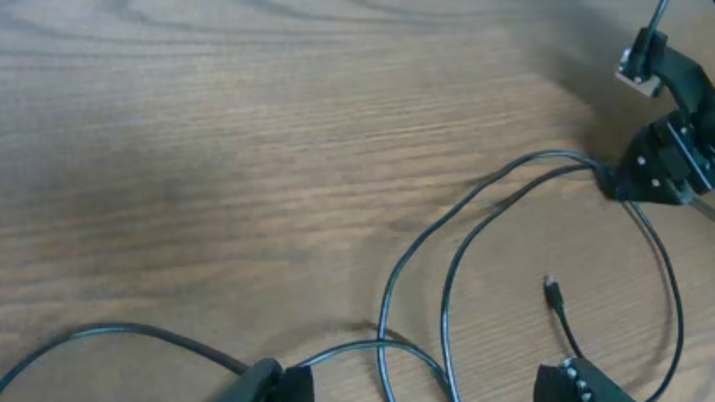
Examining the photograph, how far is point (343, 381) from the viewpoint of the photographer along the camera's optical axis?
0.379 metres

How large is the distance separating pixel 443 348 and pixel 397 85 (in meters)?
0.233

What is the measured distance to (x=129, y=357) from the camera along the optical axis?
1.185 feet

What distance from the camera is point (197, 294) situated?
386mm

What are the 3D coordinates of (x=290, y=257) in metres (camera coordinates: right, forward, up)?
(-0.045, 0.411, -0.039)

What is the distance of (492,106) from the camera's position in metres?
0.519

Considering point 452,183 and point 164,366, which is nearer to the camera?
point 164,366

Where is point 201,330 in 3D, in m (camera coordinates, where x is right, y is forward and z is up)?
(-0.097, 0.376, -0.082)

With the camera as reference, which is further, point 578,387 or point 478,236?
point 478,236

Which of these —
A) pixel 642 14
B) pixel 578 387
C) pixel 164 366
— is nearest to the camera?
pixel 578 387

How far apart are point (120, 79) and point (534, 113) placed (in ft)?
1.160

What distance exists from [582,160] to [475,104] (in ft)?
0.371

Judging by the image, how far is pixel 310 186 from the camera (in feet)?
1.443

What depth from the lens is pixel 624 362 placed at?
1.396 ft

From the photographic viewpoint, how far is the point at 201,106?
453 mm

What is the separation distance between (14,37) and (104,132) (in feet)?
0.340

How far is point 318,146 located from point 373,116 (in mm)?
58

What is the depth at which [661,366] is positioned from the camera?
1.413 ft

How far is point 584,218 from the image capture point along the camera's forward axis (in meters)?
0.482

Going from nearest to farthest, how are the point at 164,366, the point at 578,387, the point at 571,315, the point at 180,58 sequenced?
1. the point at 578,387
2. the point at 164,366
3. the point at 571,315
4. the point at 180,58

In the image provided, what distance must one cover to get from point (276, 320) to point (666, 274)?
1.096 ft

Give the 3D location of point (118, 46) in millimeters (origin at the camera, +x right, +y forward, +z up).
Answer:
(-183, 463, 120)

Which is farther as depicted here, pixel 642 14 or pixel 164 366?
pixel 642 14
